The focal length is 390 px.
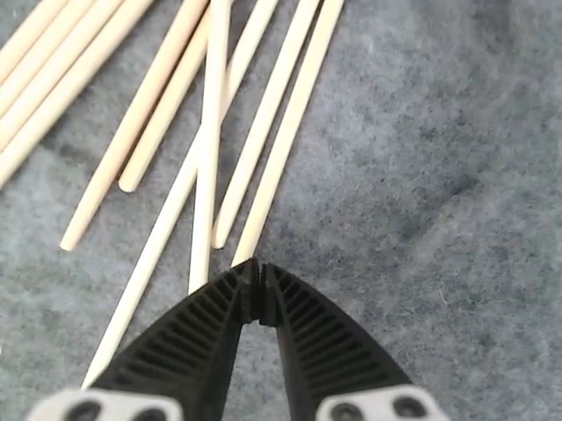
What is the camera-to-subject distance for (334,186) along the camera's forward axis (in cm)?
13.6

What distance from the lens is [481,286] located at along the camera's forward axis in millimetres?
144

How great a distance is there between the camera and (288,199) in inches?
5.32

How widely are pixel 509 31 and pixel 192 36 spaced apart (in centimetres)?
10.5

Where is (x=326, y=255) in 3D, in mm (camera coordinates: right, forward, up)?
(13, 138, -16)

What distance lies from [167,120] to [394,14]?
3.21 inches

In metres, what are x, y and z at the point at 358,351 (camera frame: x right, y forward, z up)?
(0.016, 0.090, -0.032)

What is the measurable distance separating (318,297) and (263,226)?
3.7cm

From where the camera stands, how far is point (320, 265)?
0.454 feet

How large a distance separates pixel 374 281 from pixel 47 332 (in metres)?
0.113

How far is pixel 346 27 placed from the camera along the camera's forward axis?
5.08 inches

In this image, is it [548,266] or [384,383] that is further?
[548,266]

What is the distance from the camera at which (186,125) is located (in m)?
0.129

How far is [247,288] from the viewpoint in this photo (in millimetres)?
113

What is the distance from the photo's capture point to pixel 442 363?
146 millimetres

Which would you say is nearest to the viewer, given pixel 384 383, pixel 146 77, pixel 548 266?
pixel 384 383

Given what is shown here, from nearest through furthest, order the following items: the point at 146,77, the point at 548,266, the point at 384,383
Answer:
the point at 384,383 < the point at 146,77 < the point at 548,266

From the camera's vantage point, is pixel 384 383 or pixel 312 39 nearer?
pixel 384 383

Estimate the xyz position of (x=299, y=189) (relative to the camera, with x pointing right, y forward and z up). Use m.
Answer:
(0.003, 0.135, 0.007)

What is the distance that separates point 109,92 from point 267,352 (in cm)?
10.2

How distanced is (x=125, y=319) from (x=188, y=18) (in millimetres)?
100

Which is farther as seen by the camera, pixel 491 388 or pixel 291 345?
pixel 491 388

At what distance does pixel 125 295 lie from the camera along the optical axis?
133 mm
